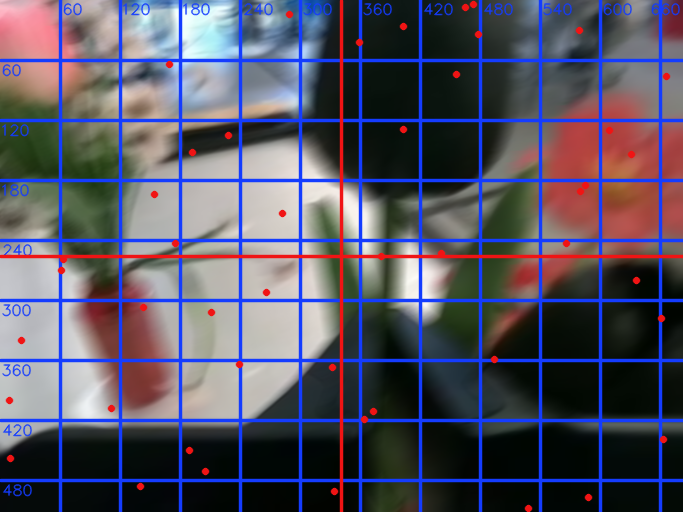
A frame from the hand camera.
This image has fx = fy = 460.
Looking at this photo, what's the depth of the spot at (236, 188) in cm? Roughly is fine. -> 73
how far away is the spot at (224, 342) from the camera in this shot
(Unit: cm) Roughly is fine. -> 50
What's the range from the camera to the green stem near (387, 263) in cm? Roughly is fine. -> 10
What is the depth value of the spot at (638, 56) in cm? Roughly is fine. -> 367
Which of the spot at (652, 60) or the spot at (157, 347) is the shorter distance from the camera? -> spot at (157, 347)
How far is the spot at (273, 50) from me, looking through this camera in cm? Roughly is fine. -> 361
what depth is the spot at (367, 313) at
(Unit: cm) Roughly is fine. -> 10
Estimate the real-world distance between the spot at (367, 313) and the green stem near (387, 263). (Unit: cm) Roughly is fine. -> 1
